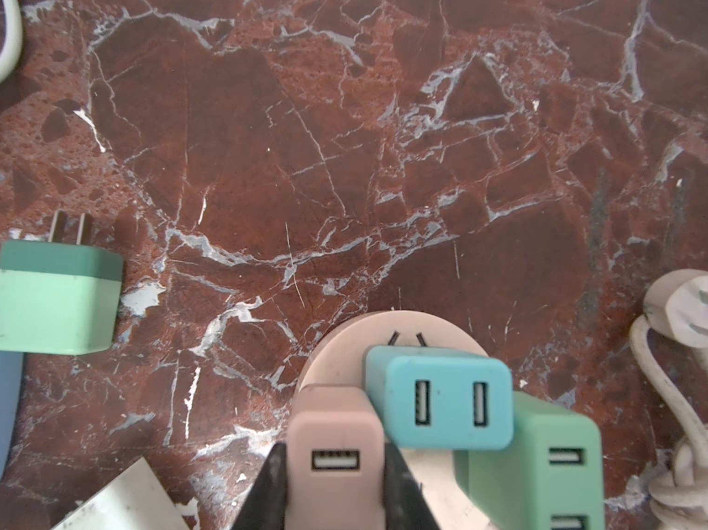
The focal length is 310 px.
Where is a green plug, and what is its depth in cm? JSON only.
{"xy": [535, 484], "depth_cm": 9.4}
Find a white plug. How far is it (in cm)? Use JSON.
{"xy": [698, 311], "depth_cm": 15.8}
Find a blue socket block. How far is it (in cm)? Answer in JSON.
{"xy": [439, 394], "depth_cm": 9.5}
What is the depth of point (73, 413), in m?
0.153
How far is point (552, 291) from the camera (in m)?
0.182
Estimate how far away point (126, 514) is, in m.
0.124
